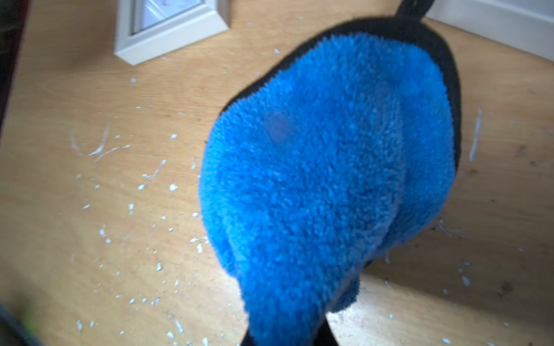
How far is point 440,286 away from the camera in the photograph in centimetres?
12.0

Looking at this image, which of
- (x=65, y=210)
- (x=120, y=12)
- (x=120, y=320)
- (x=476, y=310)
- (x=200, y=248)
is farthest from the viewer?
(x=65, y=210)

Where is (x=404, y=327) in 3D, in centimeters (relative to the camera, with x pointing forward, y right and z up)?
(12.4, 8.2, -9.3)

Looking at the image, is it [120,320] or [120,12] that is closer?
[120,320]

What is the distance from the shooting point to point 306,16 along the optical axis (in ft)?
0.558

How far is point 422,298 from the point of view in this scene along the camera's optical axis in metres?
0.122

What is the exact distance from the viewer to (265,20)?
0.185 m

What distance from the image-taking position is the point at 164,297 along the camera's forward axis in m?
0.194

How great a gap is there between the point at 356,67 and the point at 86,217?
0.339 m

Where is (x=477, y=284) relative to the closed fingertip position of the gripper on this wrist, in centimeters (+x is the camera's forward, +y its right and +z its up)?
(2.0, 11.4, -1.1)

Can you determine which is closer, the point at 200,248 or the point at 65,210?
the point at 200,248

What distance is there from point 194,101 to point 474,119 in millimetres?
230

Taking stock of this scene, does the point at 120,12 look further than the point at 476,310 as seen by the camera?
Yes

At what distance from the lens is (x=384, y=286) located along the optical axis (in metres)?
0.130

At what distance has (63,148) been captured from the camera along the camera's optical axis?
0.285m

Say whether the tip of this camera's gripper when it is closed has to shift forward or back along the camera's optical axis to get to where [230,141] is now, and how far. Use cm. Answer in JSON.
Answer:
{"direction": "back", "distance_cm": 2.4}

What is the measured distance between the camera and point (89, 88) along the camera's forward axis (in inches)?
10.82

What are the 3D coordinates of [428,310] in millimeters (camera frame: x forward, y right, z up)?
(121, 95, -80)

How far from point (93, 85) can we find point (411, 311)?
0.424 meters

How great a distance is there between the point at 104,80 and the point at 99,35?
0.073m

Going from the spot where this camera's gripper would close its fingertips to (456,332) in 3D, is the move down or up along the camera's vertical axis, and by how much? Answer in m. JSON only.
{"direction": "down", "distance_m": 0.038}

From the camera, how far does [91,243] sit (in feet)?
0.794

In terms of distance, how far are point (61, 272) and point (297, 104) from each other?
0.380 meters

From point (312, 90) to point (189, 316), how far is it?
0.699 ft

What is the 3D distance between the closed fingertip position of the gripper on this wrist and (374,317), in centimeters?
8.1

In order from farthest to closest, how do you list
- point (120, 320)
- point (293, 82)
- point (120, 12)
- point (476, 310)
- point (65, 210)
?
point (65, 210)
point (120, 12)
point (120, 320)
point (476, 310)
point (293, 82)

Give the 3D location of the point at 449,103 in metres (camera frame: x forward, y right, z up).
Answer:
(0.079, 0.071, 0.026)
